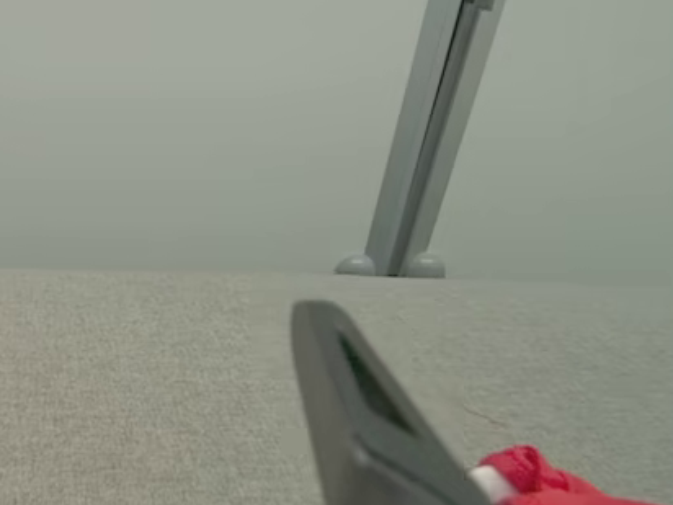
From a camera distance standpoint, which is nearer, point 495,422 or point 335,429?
point 335,429

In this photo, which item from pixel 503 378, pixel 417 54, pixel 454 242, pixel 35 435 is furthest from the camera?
pixel 454 242

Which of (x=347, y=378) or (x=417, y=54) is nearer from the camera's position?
(x=347, y=378)

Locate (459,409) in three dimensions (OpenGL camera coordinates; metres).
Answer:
(0.049, -0.063, -0.341)

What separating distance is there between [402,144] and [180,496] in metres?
0.535

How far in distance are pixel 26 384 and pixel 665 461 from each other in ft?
0.820

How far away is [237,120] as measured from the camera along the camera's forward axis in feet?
2.263

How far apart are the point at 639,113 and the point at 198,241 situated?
424 millimetres

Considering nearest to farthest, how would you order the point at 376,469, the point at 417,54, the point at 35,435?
the point at 376,469 → the point at 35,435 → the point at 417,54

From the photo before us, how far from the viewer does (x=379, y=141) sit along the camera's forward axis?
2.435 ft

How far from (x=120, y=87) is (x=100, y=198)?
101 mm

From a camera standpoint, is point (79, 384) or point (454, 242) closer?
point (79, 384)

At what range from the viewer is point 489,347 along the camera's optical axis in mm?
401

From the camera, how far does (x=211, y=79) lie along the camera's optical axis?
0.667 m

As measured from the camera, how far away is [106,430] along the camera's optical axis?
0.282m

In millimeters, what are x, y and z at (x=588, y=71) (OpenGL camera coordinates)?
(220, 163, -779)

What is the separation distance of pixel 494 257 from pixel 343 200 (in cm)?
17.9

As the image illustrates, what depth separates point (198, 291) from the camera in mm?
400

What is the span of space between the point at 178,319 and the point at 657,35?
58.6 cm

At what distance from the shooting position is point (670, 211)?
87.7cm

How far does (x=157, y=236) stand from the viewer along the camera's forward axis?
71.5 centimetres

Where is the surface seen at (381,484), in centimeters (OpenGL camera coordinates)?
(0.4, -2.3, -8.1)

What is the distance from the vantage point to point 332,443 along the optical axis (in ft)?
0.297
